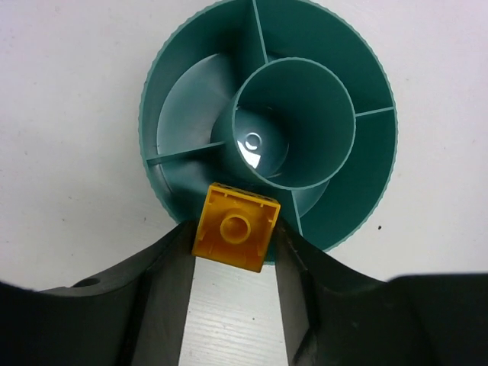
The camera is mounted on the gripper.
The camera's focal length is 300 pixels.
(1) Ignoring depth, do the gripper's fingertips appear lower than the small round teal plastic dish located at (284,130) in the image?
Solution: yes
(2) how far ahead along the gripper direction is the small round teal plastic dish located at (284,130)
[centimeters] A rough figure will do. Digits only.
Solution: 10
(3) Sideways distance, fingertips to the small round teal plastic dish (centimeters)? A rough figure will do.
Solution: right 4
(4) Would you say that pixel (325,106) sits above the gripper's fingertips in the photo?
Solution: yes
